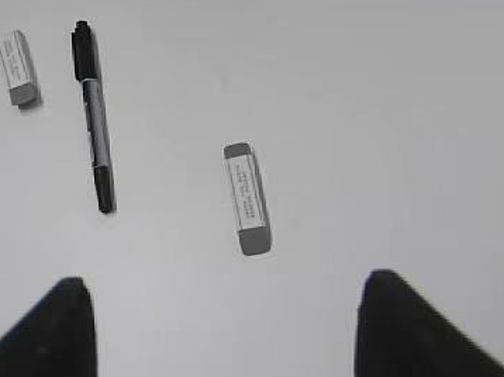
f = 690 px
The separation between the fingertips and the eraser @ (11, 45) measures 0.377 meters.
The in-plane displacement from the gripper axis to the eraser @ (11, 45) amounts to 0.134 meters left and 0.033 meters down.
